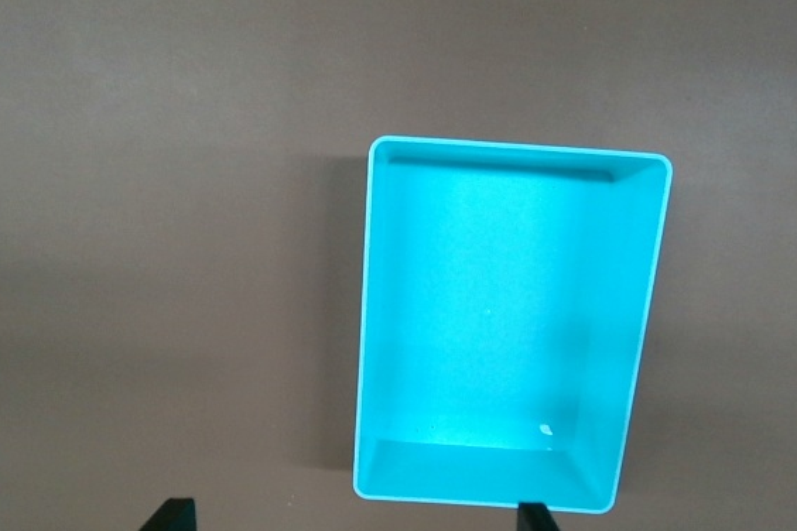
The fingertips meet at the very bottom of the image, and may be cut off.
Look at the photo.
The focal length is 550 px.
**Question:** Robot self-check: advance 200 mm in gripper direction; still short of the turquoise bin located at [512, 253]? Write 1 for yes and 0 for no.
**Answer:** 1

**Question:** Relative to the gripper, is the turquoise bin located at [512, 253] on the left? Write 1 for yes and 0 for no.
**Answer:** 0

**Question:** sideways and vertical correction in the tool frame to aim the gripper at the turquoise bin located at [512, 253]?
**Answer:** 129 mm right, then 77 mm up

